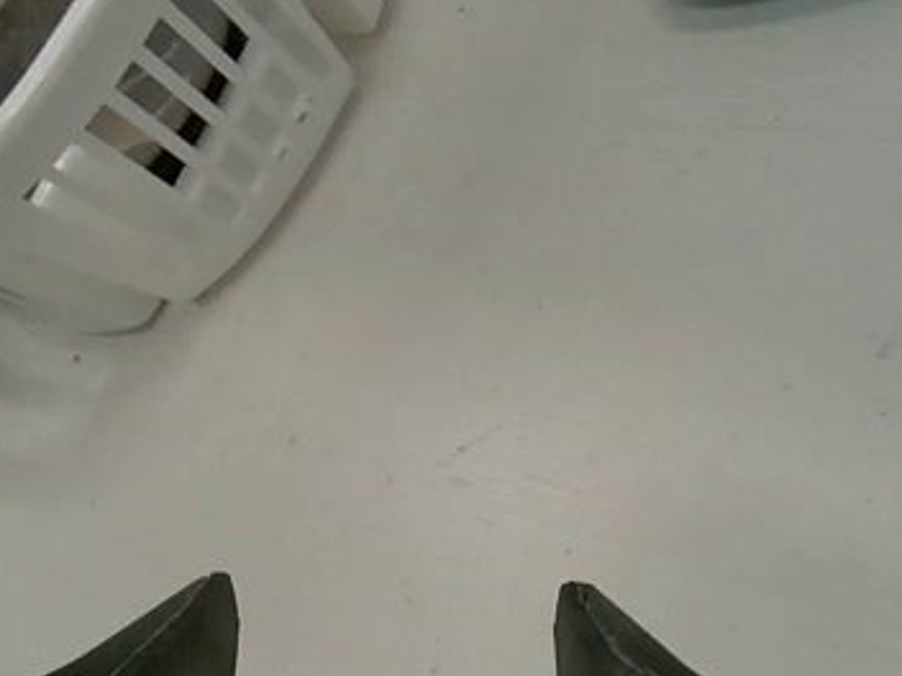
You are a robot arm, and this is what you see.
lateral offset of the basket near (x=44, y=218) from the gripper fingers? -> left: 17.5 cm
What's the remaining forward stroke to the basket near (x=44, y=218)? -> 30.2 cm
